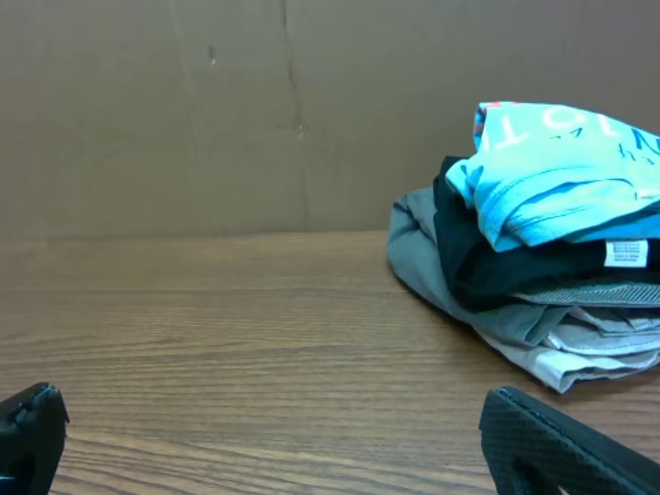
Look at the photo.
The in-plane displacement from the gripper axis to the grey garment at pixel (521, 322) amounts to 18.2 cm to the right and 11.6 cm down.
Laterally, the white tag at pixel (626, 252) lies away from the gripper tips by 23.8 cm to the right.
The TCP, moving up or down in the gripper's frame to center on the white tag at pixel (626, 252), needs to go 5.7 cm down.
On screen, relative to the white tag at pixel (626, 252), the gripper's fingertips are lower.
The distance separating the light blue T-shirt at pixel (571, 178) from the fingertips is 32.4 cm.
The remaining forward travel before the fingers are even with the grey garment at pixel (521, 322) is 20.3 cm.
